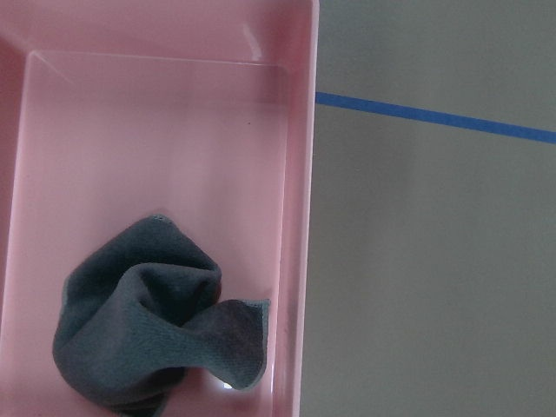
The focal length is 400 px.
1. Is point (529, 23) farther from the camera than point (172, 383)? Format: JSON
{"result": true}
2. What's the depth of point (505, 145) in this frame? In metres, please. Format: JSON
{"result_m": 0.345}
3. Point (424, 271) is how far from the camera? In metres, please. Format: JSON
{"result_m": 0.337}
4. is point (113, 298) further away than 0.5 meters from cam
Format: JSON
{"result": false}
5. Find the distance between point (261, 193) and the camera. In metres, please. Format: JSON
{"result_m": 0.332}
6. Is point (450, 29) out past 0.2 meters from the camera? Format: JSON
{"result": true}
7. Taking depth into account, what's the distance between point (450, 29) and point (424, 271)? In metres, please. Format: JSON
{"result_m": 0.210}
8. Kindly provide the distance between point (529, 23) and point (172, 383). In metres, please. Format: JSON
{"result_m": 0.422}
